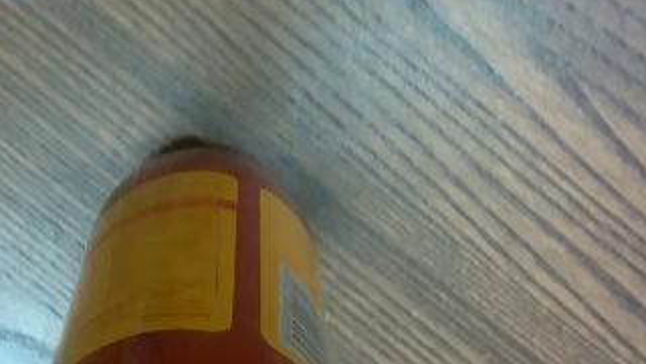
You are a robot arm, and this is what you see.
- estimated depth of pixel (x=350, y=27) (cm): 20.2
- distance from camera to pixel (x=428, y=37) (cm): 20.5
- camera range to pixel (x=170, y=57) (cm): 19.8
- est. distance pixel (x=47, y=352) to pixel (x=428, y=37) (cm): 16.2
